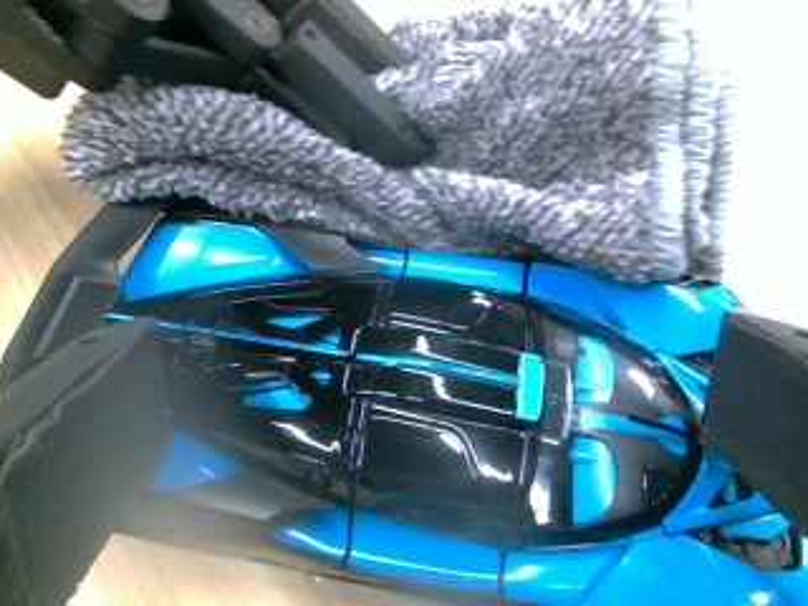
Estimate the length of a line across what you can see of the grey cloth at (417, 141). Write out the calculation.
True span ≈ 12.8 cm
Edge pixels: (64, 141), (728, 141)
Span in pixels = 728 − 64 = 664 px
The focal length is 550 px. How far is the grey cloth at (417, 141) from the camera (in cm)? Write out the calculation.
Depth = focal length × true span / span in pixels = 550 × 12.8 / 664 = 10.6 cm
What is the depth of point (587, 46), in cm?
10.4
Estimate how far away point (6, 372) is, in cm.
8.8
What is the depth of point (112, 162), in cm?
10.6
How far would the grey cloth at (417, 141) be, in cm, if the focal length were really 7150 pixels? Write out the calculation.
Depth = focal length × true span / span in pixels = 7150 × 12.8 / 664 = 137.8 cm
